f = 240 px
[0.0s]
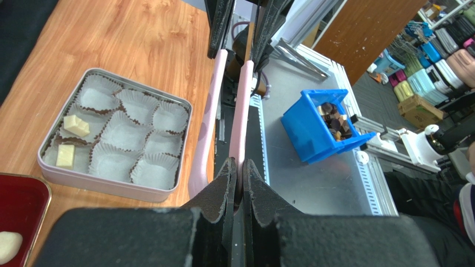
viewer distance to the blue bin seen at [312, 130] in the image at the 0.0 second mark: 56 centimeters
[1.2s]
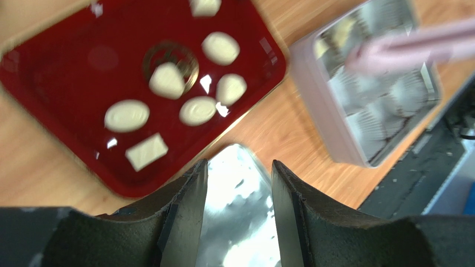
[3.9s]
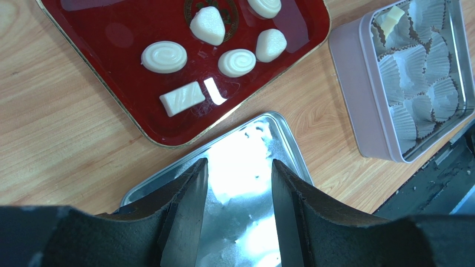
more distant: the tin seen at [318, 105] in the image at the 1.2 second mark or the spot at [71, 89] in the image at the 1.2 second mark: the tin seen at [318, 105] in the image at the 1.2 second mark
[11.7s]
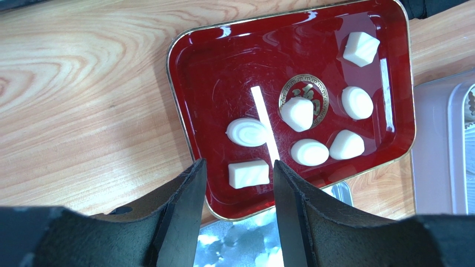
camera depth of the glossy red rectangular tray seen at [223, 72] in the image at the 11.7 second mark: 21 centimeters
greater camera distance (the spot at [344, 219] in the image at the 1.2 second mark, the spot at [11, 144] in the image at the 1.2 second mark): the spot at [11, 144] in the image at the 1.2 second mark
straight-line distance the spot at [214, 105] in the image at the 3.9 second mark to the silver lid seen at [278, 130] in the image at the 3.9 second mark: 8 centimeters
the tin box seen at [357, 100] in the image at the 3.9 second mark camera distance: 30 centimeters
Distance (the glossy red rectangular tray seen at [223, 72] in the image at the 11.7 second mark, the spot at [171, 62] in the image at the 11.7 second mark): 4 centimeters
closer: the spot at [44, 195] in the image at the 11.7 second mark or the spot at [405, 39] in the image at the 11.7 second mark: the spot at [44, 195] in the image at the 11.7 second mark
